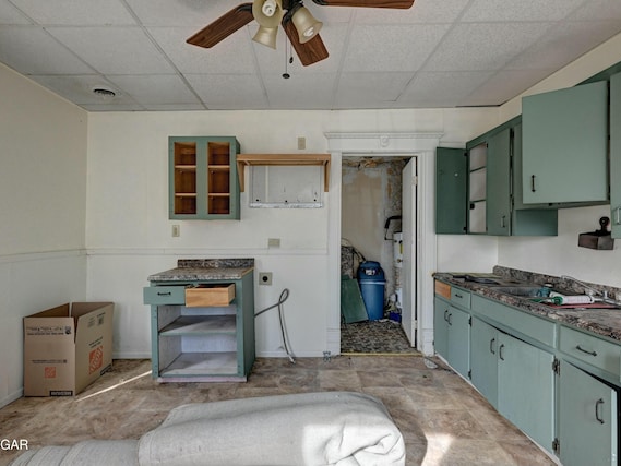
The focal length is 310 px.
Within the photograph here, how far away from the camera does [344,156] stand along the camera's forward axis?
329 centimetres

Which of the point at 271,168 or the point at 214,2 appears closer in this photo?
the point at 214,2

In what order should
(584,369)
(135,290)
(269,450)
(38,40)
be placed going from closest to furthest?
(269,450) < (584,369) < (38,40) < (135,290)

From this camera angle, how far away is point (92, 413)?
209 centimetres

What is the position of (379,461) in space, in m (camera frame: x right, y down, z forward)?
(0.18, 0.61, 0.83)

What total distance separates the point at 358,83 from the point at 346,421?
2.47m

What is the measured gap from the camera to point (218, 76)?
2402mm

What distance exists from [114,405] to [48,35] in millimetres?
2544

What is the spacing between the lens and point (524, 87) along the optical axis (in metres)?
2.74

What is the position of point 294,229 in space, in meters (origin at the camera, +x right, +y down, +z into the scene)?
(-0.17, -0.03, 3.10)

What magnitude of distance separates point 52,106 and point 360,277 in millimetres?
3978

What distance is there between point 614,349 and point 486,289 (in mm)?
883

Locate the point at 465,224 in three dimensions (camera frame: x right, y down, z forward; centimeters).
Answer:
(150, -8, 307)

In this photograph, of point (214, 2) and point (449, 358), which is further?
point (449, 358)

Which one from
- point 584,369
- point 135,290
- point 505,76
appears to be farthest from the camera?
point 135,290

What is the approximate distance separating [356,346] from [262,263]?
1.39 m

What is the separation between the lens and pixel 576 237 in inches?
89.6

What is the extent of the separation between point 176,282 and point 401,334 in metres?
2.68

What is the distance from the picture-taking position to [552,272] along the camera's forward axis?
8.08ft

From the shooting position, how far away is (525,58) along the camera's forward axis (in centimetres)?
227

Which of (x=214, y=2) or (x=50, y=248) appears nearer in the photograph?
(x=214, y=2)

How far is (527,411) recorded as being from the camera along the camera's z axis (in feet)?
6.23

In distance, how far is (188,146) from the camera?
114 inches
